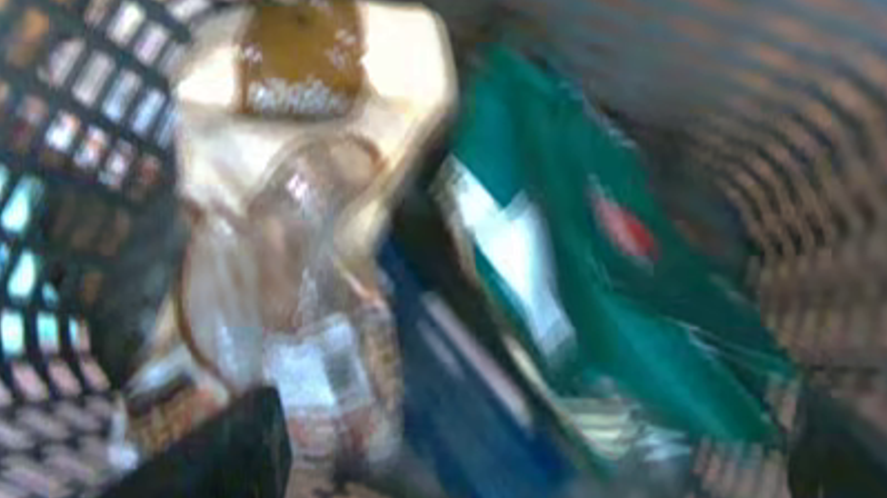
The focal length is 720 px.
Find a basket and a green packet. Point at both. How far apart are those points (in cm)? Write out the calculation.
Basket: at (865, 72), depth ≈ 27.5 cm
Green packet: at (632, 325), depth ≈ 27.2 cm
Offset across the image ≈ 13.1 cm
Depth offset = 27.5 - 27.2 = 0.3 cm
Distance = sqrt(offset across the image^2 + depth offset^2) = sqrt(13.1^2 + 0.3^2) = 13.1 cm
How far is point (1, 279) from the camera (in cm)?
34.9
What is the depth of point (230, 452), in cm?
7.7
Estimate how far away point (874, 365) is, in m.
0.264
